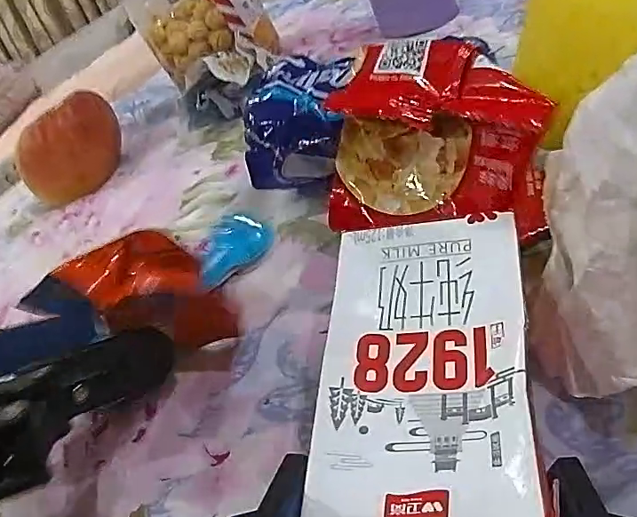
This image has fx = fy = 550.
Operator: I need to know if point x=322, y=12 is closer than 37 cm to the camera. Write 1 for yes and 0 for no.
Robot: 0
Operator: Farther one, point x=14, y=220 or point x=609, y=322?
Robot: point x=14, y=220
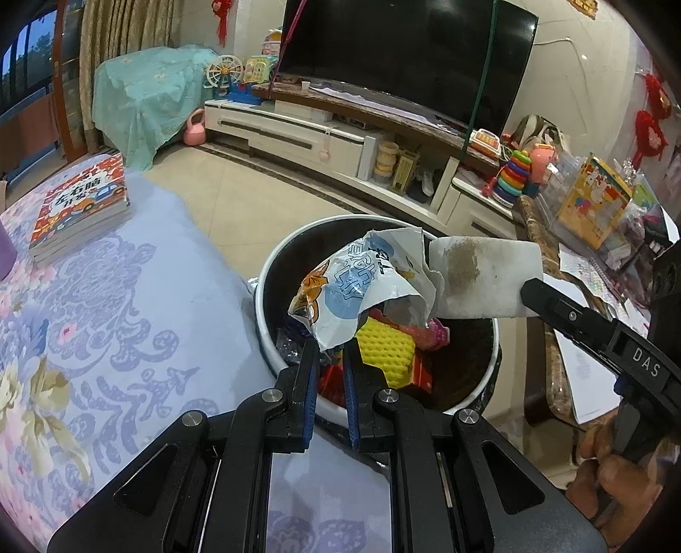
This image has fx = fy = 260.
Operator: I need to know if point x=266, y=163 is closer than 300 cm to the camera. Write 1 for yes and 0 for no.
Robot: 1
Operator: Farther one, point x=332, y=460 or point x=166, y=278?
Robot: point x=166, y=278
